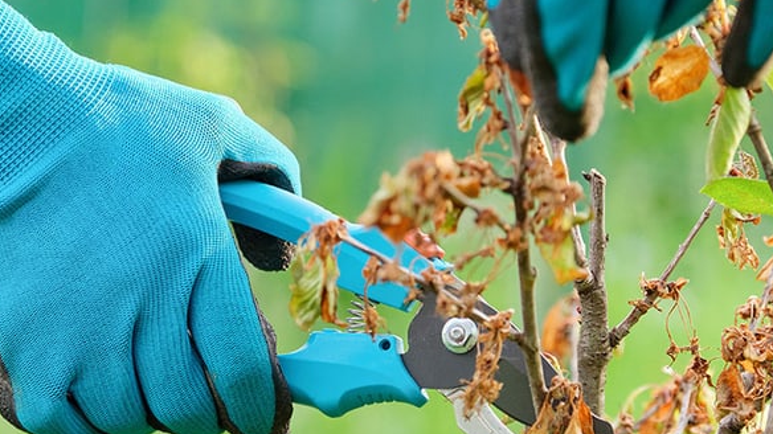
Question: Camera-to-pruning shears at (387, 356) range, in inches? Roughly is fine. Spell it out.
Answer: twenty-two inches

Question: Camera-to-curved cutting blade at (463, 365) range, in inches? Roughly is fine. Spell it out.
Answer: twenty-one inches

Question: Camera-to-blue shear handle at (303, 218) range, in inches? Roughly is fine. Spell it out.
Answer: twenty-two inches

Question: Camera-to-point (246, 392) range, in inches? Roughly is fine. Spell it out.
Answer: twenty-two inches

Question: Camera-to-point (184, 277) range, in inches? Roughly is fine. Spell it out.
Answer: twenty-two inches

Question: Camera-to-point (200, 340) range, in inches? Roughly is fine. Spell it out.
Answer: twenty-two inches

Question: More than 10 inches between the camera and point (310, 388)? (Y/N)
Answer: Y

